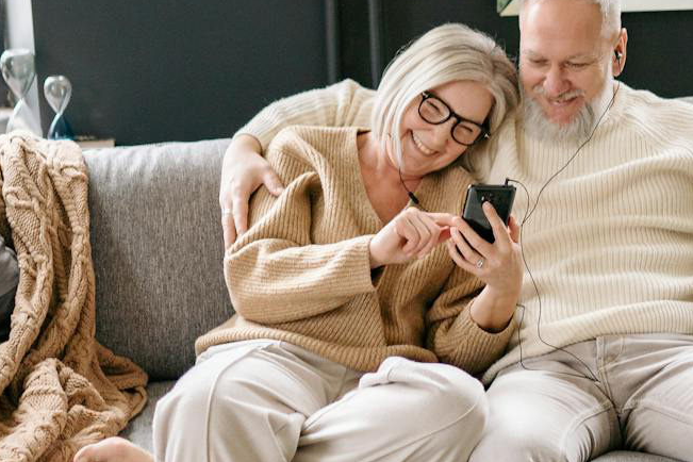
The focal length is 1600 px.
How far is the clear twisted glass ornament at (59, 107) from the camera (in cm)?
269.5
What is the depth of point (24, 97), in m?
2.78
